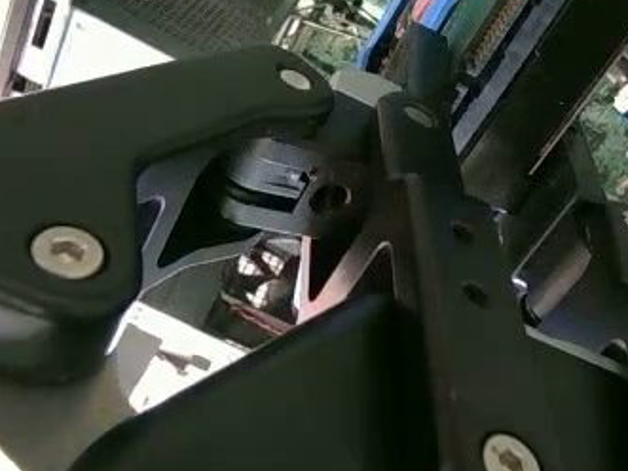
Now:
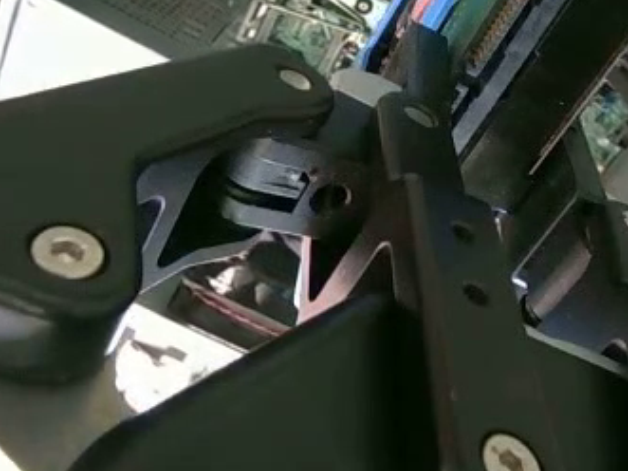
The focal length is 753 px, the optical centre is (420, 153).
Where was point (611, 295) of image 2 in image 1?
on the gripper
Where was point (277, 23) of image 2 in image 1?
[311, 39]
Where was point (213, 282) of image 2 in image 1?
[250, 296]
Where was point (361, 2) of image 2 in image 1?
hidden
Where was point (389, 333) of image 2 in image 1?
on the gripper
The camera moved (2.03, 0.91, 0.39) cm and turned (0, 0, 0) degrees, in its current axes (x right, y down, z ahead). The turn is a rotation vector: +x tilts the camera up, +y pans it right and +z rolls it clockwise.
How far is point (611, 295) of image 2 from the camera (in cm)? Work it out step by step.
Match in image 1: it moves with the camera, so can't triangulate
Depth by eye: about 10.7 cm
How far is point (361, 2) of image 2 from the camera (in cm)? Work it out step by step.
Match in image 1: hidden, so can't triangulate
Depth by eye: about 46.5 cm
